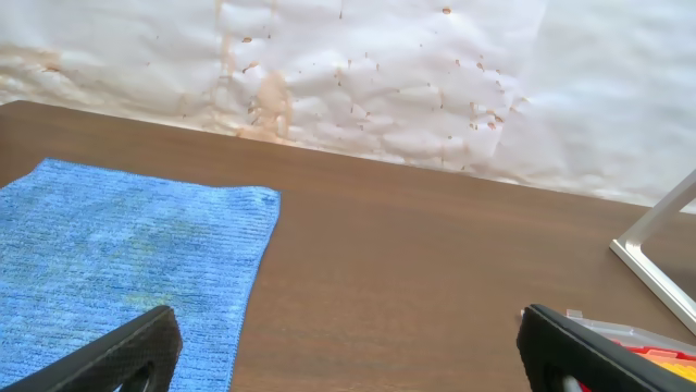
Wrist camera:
Tell me how far it is between the wall located at (379, 65) and the point at (369, 144). [inches] Digits only.
5.1
Depth to the point at (465, 312), please. [inches] Digits only.
13.5
Say the depth of the point at (360, 276). [inches] Digits only.
14.2
distance from camera to the point at (434, 252)? [inches] Digits only.
16.4
If you stretched a string from the point at (360, 276) straight to the point at (78, 158), how long would it be? [inches] Digits only.
15.7
The wall located at (379, 65) — depth? [inches] Digits only.
21.7
State how much farther from the camera the point at (78, 158) is than the point at (401, 367). [inches] Digits only.
7.1
